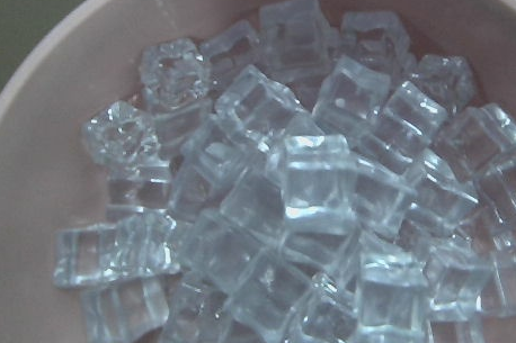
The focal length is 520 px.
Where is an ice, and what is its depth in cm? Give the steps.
Location: (122, 310)
Opposite edges: (118, 283), (132, 342)
Size in pixels = sqrt((132 - 118)^2 + (342 - 283)^2) = 61 px
Actual size ≈ 2.3 cm
Distance from the camera = focal length * actual size / size in pixels = 520 * 2.3 / 61 = 19.6 cm
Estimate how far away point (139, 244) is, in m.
0.186
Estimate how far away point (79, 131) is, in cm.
18.3
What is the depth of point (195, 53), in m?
0.192
